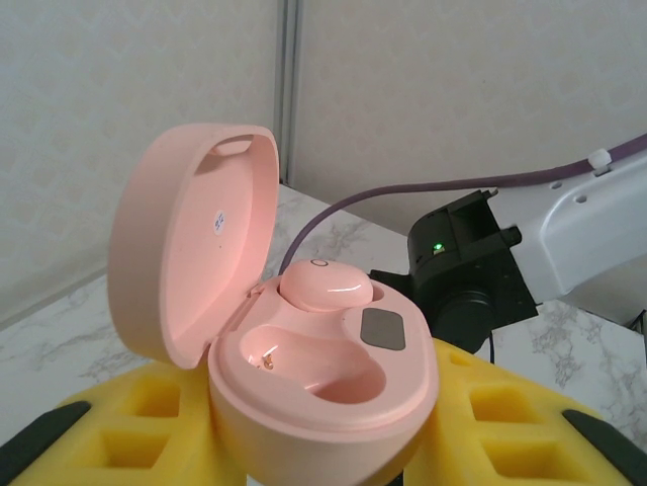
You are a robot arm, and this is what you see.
camera-to-surface at (76, 122) distance (cm) = 48
camera-to-surface at (32, 282) distance (cm) = 52
distance from camera to the surface at (510, 353) (cm) = 54
distance from camera to the surface at (617, 424) (cm) = 47
